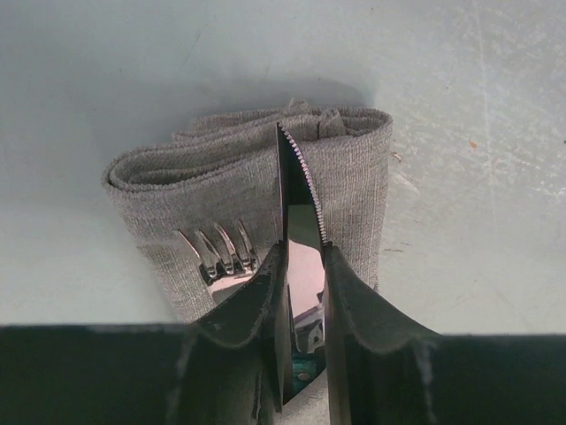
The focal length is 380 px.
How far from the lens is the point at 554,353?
0.031 metres

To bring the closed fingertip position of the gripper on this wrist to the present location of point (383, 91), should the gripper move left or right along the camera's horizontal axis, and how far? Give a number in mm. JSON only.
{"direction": "right", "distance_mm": 27}

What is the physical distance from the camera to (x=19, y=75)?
12.3 centimetres

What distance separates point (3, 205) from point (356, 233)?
0.431ft

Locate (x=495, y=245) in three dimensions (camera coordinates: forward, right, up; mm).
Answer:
(186, 109, -17)

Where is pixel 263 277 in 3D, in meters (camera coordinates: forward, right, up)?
(0.110, -0.005, -0.019)

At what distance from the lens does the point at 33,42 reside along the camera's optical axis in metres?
0.118

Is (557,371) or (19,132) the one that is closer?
(557,371)

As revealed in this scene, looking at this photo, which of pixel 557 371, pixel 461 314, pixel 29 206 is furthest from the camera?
pixel 461 314

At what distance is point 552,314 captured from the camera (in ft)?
0.740

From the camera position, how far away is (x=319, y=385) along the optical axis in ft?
0.620

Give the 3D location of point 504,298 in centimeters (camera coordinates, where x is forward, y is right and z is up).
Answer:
(21.1, 12.8, -5.0)

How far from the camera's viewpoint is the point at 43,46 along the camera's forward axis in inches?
4.68

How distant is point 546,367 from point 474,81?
0.440 feet

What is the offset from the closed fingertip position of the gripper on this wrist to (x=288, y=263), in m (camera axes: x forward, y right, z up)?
(-0.005, -0.007, -0.002)

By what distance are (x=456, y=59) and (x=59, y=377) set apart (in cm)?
14.6

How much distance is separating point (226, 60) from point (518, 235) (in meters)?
0.161

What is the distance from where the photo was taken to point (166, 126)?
0.136 metres

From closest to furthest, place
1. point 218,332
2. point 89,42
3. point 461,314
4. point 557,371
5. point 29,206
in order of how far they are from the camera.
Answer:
1. point 557,371
2. point 218,332
3. point 89,42
4. point 29,206
5. point 461,314

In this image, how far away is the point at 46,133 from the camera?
0.438 feet

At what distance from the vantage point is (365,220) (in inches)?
5.64

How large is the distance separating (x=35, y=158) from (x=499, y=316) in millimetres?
245

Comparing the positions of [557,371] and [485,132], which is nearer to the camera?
[557,371]

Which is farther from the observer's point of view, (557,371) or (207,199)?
(207,199)

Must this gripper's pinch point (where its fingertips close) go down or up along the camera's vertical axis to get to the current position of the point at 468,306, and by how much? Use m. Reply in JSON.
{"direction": "down", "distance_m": 0.037}

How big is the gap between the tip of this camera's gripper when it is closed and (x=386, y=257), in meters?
0.052

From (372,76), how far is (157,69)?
72 mm
